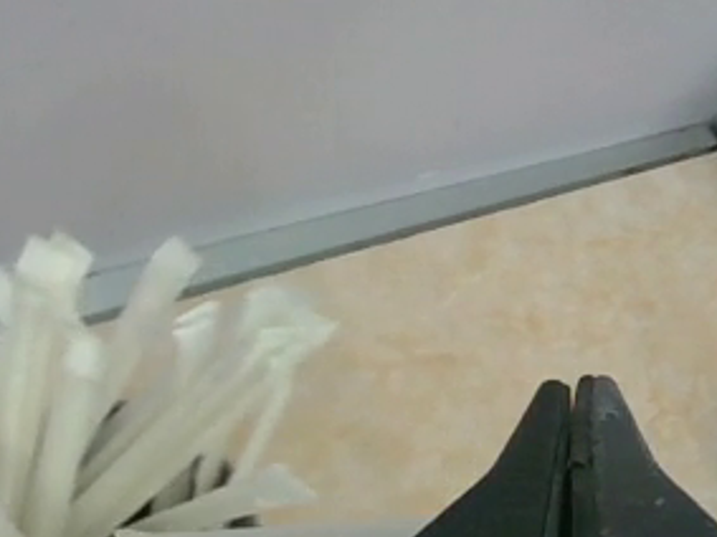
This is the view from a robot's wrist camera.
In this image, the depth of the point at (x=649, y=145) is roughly 85.5 centimeters.
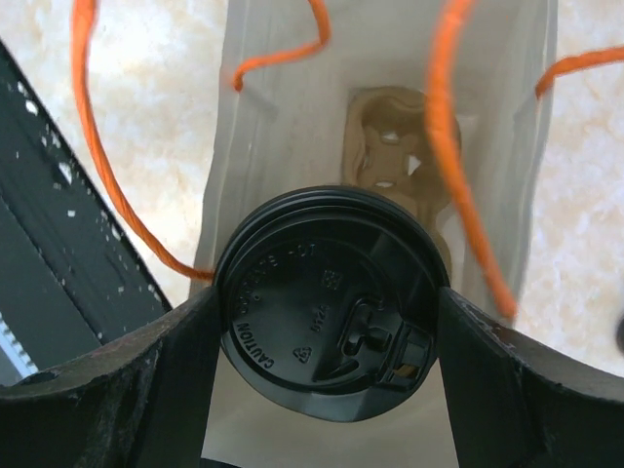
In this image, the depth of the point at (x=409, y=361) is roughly 14.3 centimeters.
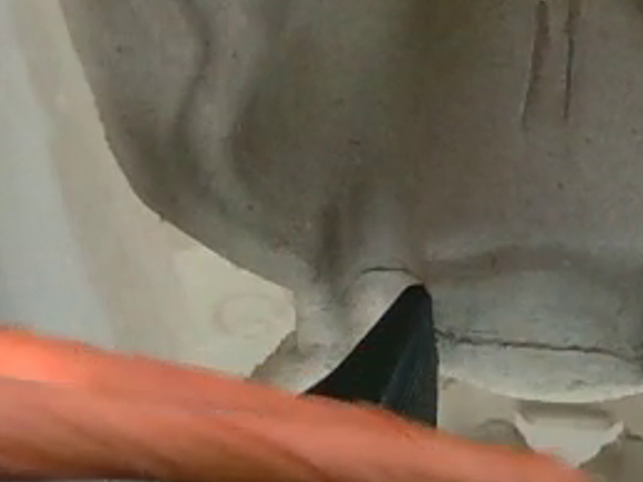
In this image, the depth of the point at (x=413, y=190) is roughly 14.5 centimeters.
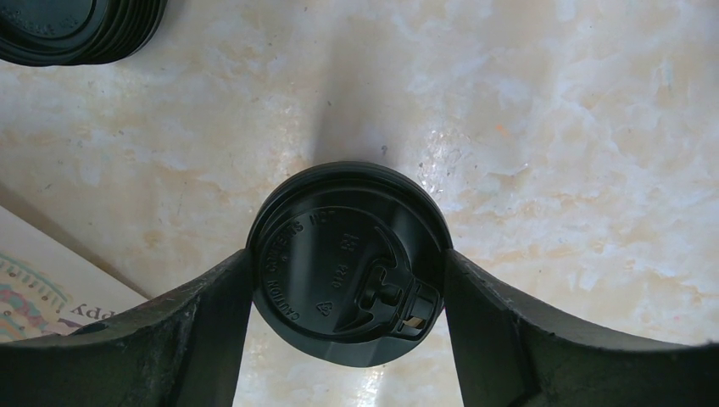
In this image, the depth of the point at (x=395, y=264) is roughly 14.2 centimeters.
